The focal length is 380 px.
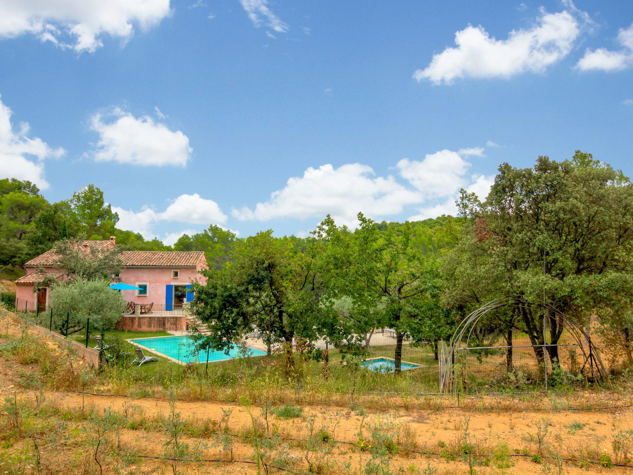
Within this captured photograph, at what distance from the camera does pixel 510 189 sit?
12008mm

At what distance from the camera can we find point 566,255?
35.8 feet

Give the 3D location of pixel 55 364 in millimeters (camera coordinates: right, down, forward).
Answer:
(-6480, 3161, 9414)

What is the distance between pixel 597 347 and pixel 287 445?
1085cm

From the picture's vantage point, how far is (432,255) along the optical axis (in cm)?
1498

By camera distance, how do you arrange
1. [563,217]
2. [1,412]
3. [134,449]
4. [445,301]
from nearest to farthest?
[134,449] → [1,412] → [563,217] → [445,301]

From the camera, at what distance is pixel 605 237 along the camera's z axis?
35.7 feet

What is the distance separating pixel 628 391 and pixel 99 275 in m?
26.9

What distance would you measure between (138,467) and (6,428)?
99.2 inches

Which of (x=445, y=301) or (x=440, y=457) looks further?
(x=445, y=301)

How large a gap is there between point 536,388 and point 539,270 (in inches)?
127

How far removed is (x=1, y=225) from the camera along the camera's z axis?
139 ft

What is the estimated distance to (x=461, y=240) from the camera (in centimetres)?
1413

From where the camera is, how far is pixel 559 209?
10.6 meters

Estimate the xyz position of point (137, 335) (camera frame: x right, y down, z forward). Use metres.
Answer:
(-11.04, 6.05, 23.30)

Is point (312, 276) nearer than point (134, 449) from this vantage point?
No

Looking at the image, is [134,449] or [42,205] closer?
[134,449]

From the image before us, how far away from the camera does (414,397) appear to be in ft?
27.7

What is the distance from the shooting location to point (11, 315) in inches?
654

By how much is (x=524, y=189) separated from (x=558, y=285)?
126 inches

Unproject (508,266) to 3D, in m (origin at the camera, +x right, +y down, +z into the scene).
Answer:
(5.83, 0.87, 11.52)

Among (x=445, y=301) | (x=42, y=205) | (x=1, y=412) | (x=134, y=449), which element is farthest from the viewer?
(x=42, y=205)

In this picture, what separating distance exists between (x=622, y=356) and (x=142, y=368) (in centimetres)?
1484
